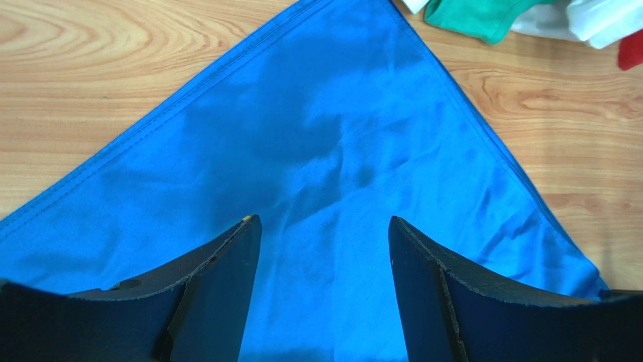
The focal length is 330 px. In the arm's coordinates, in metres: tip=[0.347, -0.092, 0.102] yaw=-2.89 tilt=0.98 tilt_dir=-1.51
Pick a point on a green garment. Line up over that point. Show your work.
Green garment: pixel (476, 18)
Spot straight below the gripper: (291, 219)
Gap right in the picture ≈ 0.148 m
Gap up in the picture ≈ 0.167 m
Picture right, in the arm's axes = (cos(yaw), sin(yaw)) = (cos(-2.89), sin(-2.89)) = (-0.969, -0.249)
Picture up, in the arm's axes = (-sin(yaw), cos(yaw)) = (0.249, -0.969)
Move = gap right × picture right + gap up × picture up = 0.148 × (-0.969, -0.249) + 0.167 × (0.249, -0.969) = (-0.102, -0.199) m
Goal = tip + move = (0.347, -0.092) + (-0.102, -0.199) = (0.245, -0.291) m
Distance to move = √((-0.102)² + (-0.199)²) = 0.224 m
Lined up already (within 0.02 m)? 0.224 ≥ 0.02, so no
